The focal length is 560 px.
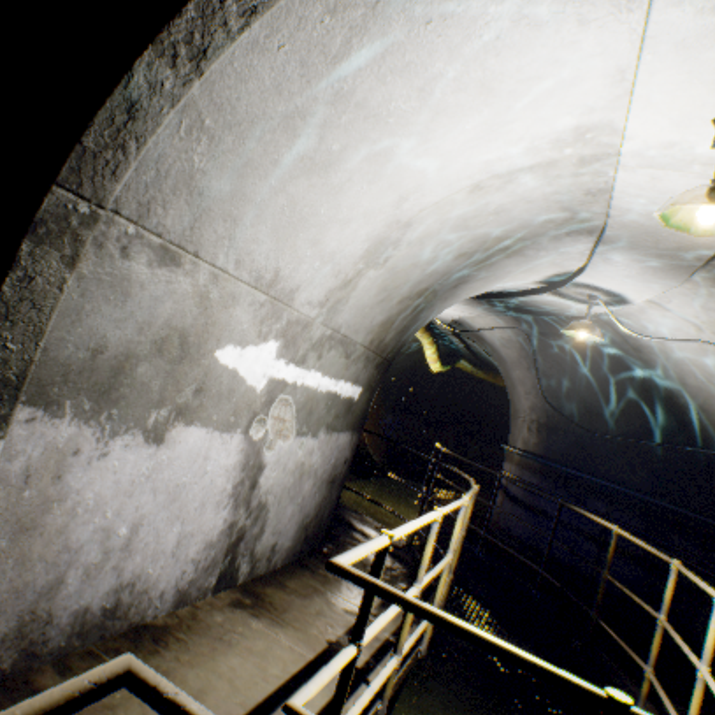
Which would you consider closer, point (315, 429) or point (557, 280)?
point (315, 429)

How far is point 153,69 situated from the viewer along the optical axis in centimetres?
175

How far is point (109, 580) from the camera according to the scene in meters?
3.14

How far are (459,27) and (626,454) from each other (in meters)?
8.07

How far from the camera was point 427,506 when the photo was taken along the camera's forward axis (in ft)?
37.3

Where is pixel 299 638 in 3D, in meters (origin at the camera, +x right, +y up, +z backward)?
(-0.45, -2.01, -4.23)

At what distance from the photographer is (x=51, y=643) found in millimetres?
2848

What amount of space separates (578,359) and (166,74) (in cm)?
893

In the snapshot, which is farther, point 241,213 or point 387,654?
point 387,654

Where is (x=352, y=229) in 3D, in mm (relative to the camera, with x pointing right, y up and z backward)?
(-53, 908, -3903)

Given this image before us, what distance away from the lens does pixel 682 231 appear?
11.2 feet

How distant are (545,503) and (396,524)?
15.1 ft

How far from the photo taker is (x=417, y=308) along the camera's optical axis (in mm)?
6181

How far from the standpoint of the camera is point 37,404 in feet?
7.54

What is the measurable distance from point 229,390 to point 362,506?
11710mm

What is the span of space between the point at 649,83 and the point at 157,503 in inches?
139

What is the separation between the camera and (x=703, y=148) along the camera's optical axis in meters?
3.44

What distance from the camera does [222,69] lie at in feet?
7.17

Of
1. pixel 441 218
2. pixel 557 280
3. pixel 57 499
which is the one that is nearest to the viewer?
pixel 57 499

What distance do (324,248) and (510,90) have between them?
1469 mm

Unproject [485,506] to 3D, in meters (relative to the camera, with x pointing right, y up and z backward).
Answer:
(3.61, -4.29, -17.71)

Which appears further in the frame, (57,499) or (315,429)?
(315,429)

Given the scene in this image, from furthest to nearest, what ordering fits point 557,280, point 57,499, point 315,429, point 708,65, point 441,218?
1. point 557,280
2. point 315,429
3. point 441,218
4. point 708,65
5. point 57,499
